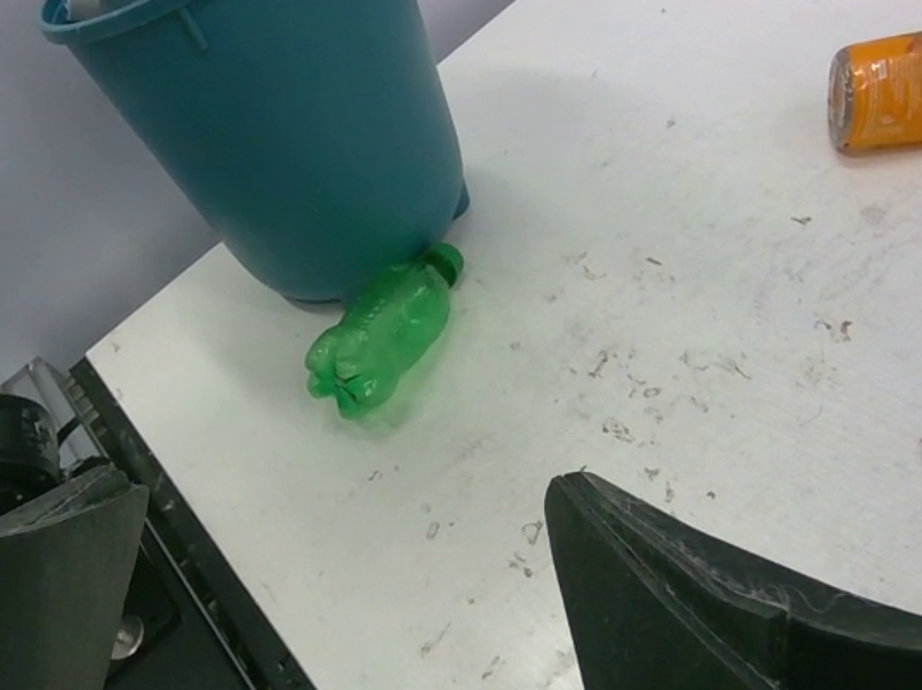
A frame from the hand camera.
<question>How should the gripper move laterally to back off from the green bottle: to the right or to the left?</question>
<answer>Left</answer>
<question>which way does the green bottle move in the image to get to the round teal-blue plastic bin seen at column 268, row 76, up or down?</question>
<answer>Up</answer>
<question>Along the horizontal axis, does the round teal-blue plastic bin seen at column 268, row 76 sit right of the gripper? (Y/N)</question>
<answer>N</answer>
